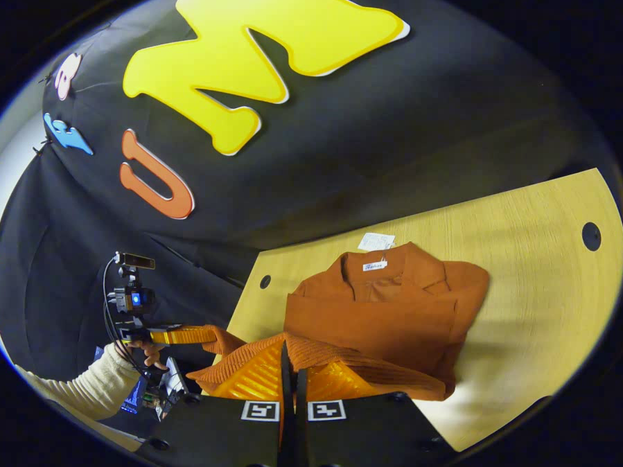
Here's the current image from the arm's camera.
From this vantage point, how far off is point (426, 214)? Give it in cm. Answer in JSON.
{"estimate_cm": 43.3}

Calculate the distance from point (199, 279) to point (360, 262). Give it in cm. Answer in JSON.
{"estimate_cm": 82.3}

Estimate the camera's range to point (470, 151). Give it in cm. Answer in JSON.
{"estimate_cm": 24.7}

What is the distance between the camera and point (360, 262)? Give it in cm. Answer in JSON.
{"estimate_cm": 48.4}

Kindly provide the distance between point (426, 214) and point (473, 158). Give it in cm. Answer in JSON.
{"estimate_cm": 19.5}

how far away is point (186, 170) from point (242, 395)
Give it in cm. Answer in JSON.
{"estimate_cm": 48.7}

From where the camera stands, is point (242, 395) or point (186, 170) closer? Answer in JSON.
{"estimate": "point (242, 395)"}

